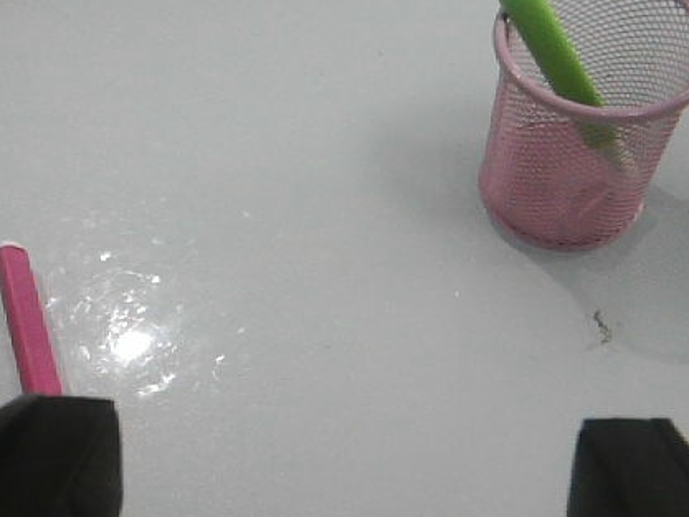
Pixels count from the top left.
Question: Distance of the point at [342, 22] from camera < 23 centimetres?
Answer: No

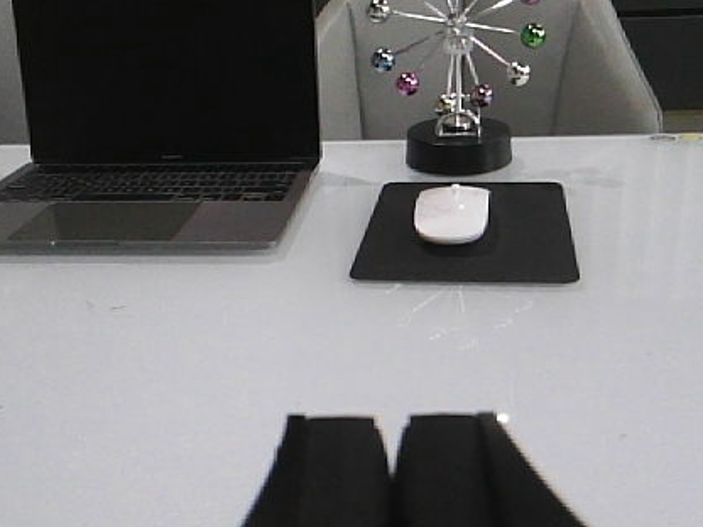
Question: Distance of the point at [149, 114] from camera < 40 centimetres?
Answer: No

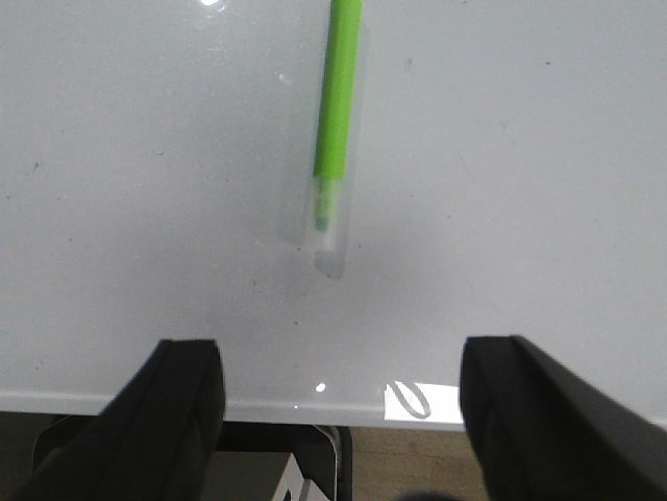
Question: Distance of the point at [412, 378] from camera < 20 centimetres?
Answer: No

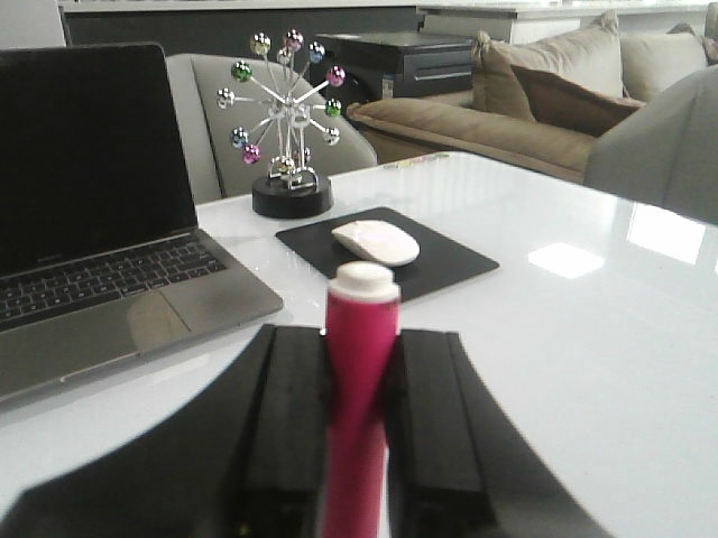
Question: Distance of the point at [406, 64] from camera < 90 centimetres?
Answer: No

